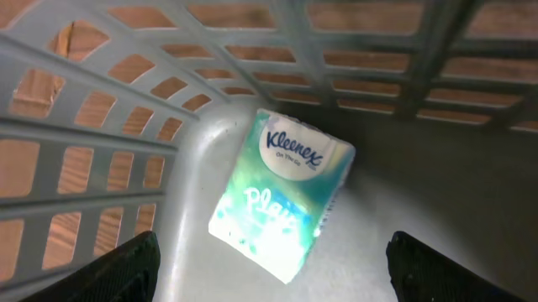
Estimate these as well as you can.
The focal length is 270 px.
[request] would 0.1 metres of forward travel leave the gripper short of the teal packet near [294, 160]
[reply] nope
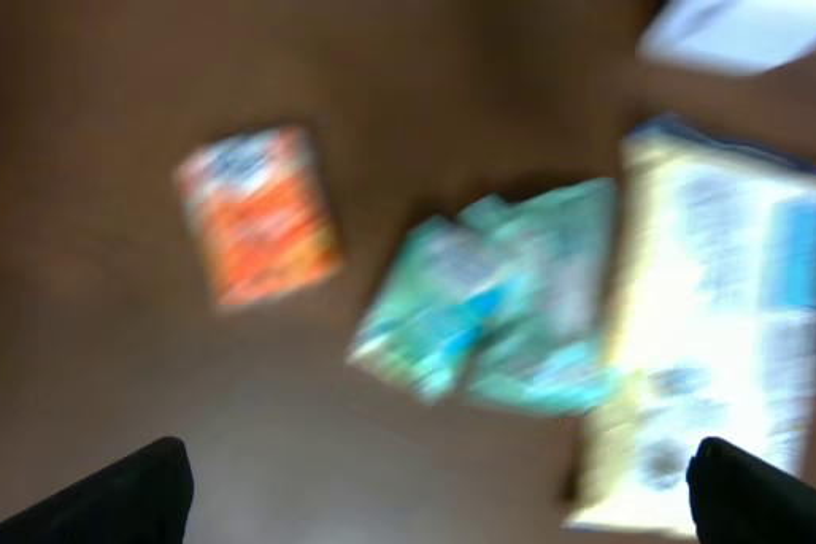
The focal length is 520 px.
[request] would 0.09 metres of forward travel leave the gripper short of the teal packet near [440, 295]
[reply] yep
